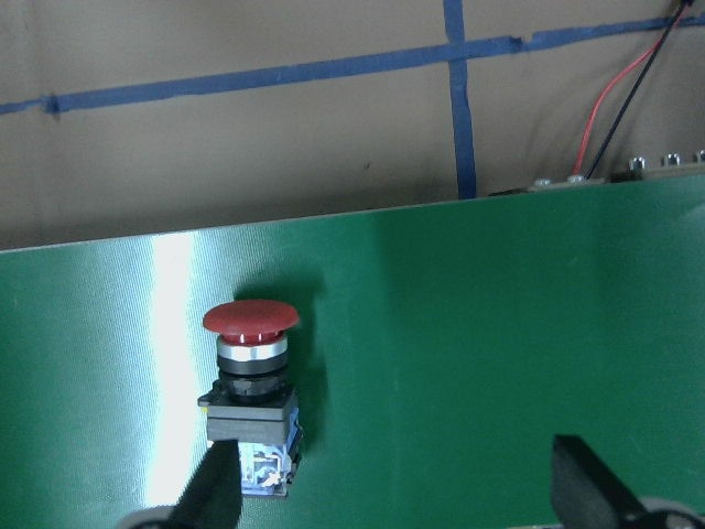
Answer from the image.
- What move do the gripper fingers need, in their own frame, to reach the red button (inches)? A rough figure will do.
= left 2, then up 1, then forward 2
